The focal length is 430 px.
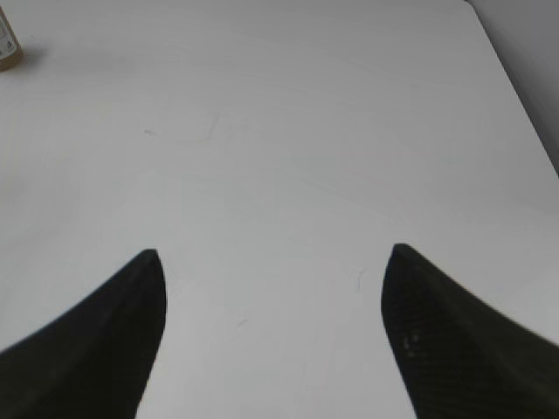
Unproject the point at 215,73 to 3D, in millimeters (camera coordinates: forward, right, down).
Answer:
(502, -77, -140)

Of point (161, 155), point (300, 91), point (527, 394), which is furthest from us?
point (300, 91)

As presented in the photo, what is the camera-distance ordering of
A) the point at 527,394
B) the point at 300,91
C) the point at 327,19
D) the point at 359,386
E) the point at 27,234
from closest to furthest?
1. the point at 527,394
2. the point at 359,386
3. the point at 27,234
4. the point at 300,91
5. the point at 327,19

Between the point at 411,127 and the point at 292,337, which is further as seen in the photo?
the point at 411,127

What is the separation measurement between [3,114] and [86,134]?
0.098m

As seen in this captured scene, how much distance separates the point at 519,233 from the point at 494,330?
0.343 meters

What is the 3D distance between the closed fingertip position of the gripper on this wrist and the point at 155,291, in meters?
0.033

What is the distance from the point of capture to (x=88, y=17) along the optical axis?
56.4 centimetres

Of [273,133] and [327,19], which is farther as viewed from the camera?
[327,19]

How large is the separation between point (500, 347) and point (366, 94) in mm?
437

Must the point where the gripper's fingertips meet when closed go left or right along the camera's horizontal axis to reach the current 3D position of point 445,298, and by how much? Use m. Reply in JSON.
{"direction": "right", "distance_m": 0.036}

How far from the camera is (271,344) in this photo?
0.316 m

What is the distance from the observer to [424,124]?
0.457 m

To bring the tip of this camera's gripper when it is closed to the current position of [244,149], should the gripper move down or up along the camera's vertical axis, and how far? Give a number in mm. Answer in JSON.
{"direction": "up", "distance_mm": 70}

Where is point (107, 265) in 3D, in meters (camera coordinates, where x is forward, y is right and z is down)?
(0.352, -0.142, 0.059)

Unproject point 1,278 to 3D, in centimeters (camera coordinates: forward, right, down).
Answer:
(34.3, -22.2, 6.8)

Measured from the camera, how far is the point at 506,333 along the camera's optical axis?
7.8 centimetres

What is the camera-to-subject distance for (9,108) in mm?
459

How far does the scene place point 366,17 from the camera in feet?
1.888

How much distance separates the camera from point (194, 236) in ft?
1.212

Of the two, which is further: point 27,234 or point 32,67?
point 32,67

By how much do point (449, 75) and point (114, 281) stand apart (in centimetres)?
49.7

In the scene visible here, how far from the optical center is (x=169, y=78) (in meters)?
0.495

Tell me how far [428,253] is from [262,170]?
169 mm

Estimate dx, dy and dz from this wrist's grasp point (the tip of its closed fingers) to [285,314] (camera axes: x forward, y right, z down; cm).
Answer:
(20.8, 0.4, 6.8)

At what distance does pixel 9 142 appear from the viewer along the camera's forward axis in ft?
1.411

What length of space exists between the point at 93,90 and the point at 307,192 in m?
0.271
